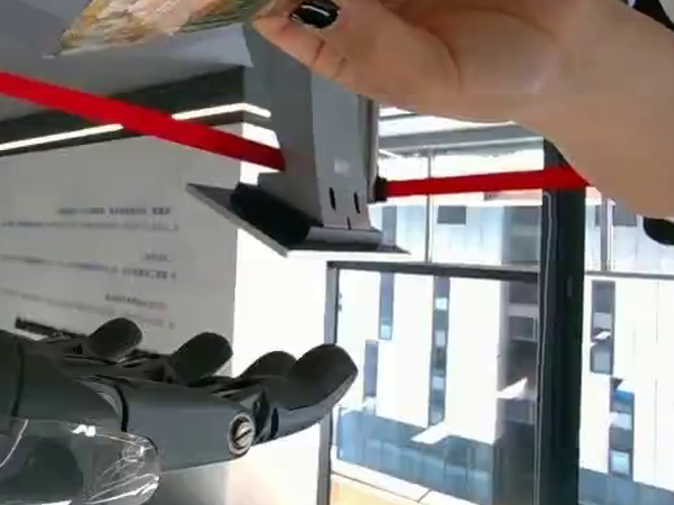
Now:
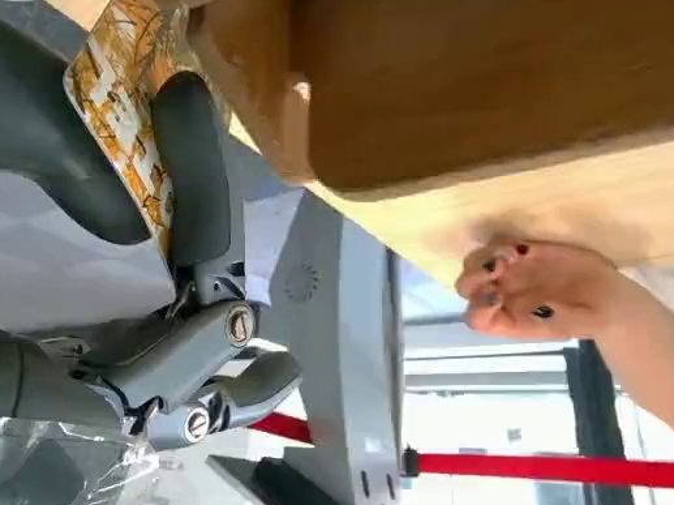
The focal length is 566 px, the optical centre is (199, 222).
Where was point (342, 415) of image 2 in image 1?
[312, 142]
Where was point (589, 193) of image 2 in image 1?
out of view
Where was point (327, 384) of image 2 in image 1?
[299, 112]
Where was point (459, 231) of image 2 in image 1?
out of view
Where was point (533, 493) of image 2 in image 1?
[497, 230]
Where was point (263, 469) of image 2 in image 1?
[240, 193]
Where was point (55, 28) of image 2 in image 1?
out of view
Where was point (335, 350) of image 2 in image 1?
[307, 79]
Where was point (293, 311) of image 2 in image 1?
[267, 45]
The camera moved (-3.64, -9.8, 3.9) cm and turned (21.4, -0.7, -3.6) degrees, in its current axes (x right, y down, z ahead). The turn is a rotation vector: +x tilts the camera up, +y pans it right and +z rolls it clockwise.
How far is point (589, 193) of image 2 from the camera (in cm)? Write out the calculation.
Same point in image 1: out of view, so can't triangulate
Depth by eye ≈ 35.0 cm
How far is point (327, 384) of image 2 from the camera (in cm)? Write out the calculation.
Same point in image 1: (299, 112)
Lens distortion: small
Without the rotation = (299, 112) rotated by (-21.4, 0.7, 3.6) degrees = (306, 333)
Shift in y = 333 - 384 = -51 px
Pixels from centre = 333 - 222 = 111 px
Depth = (focal length * move down - pixels from centre * move ahead) / shift = (566 * (-9.8) - 111 * 3.9) / (-51) = (-5546.8 - 432.9) / (-51) = -5979.7 / (-51) = 117.2 cm
